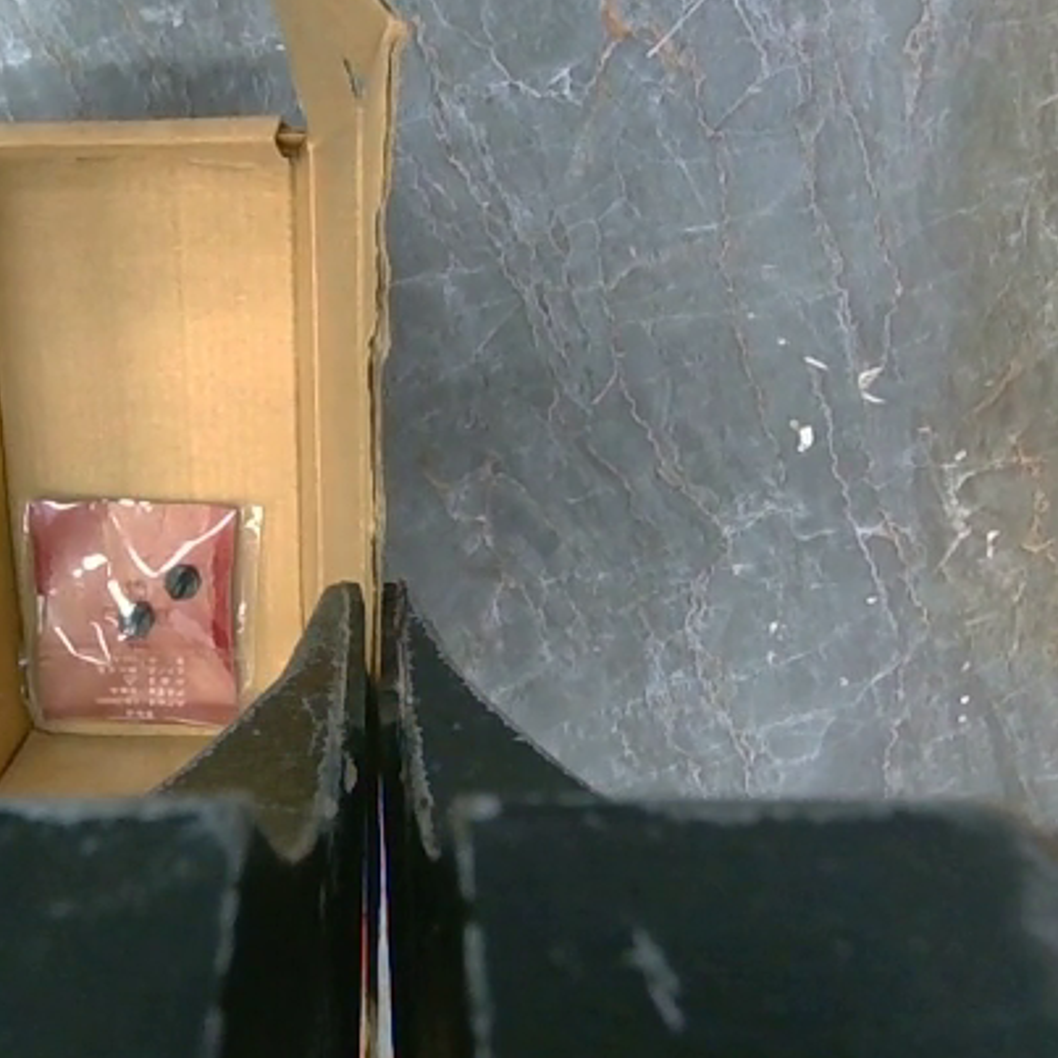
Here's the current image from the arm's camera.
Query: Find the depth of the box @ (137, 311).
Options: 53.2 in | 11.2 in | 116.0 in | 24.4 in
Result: 11.2 in
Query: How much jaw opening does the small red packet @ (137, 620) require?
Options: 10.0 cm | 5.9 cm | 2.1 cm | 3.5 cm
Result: 5.9 cm
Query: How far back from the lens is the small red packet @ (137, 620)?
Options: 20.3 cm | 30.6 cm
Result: 30.6 cm
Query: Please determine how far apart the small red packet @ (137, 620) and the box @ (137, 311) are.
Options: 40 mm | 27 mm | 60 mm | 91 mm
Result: 91 mm
